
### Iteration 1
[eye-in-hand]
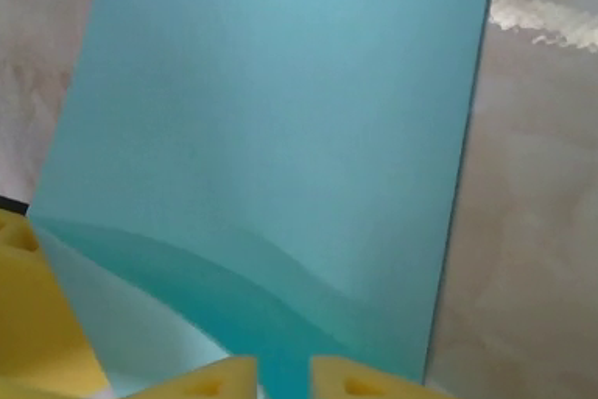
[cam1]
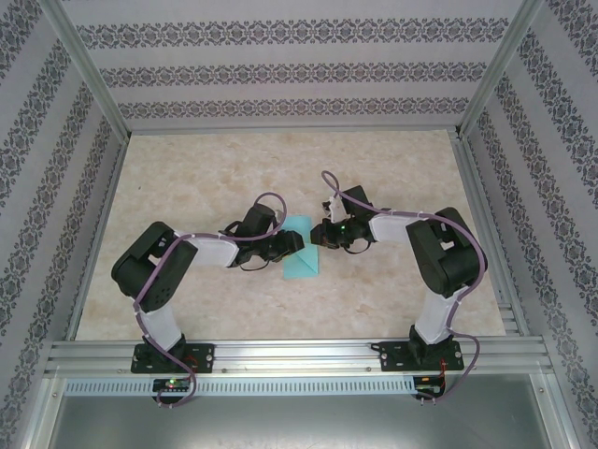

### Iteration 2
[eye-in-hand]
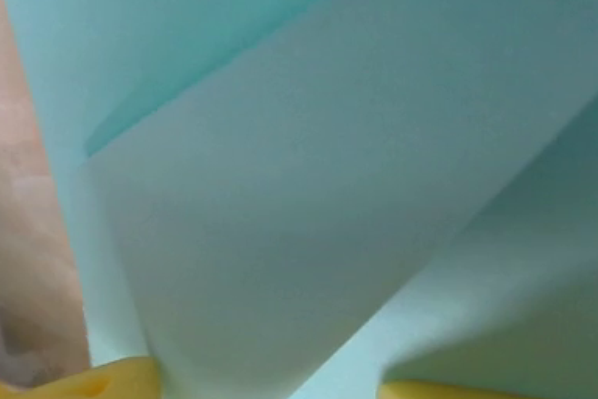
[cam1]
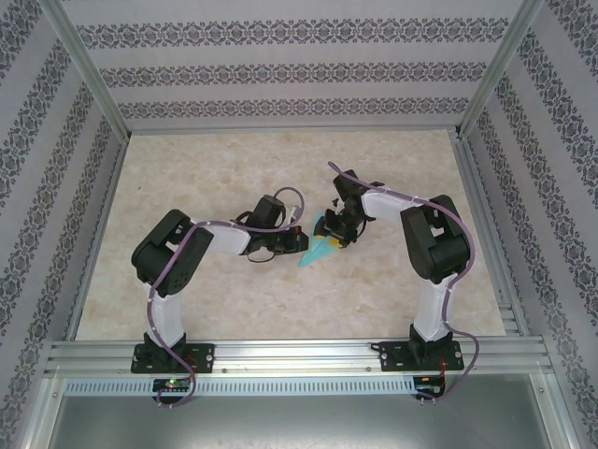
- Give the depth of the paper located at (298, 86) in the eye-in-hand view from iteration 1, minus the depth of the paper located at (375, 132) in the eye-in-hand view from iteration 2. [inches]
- 1.9 inches
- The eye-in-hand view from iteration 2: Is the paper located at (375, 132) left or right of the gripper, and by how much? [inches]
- 0.4 inches to the right
